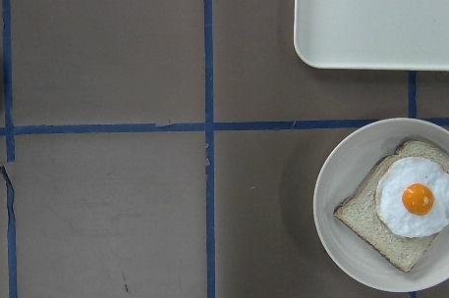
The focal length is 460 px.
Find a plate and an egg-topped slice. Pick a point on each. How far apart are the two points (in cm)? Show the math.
Plate: at (349, 164), depth ≈ 53.1 cm
Egg-topped slice: at (417, 196), depth ≈ 50.8 cm
Offset across the image ≈ 7.7 cm
Depth offset = 53.1 − 50.8 = 2.3 cm
Straight-line distance = √(offset across the image² + depth offset²) = √(7.7² + 2.3²) = 8.0 cm
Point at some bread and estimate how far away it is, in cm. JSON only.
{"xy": [403, 252], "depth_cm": 52.0}
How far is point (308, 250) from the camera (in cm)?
54.4
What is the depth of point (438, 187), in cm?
51.4
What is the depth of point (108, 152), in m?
0.545
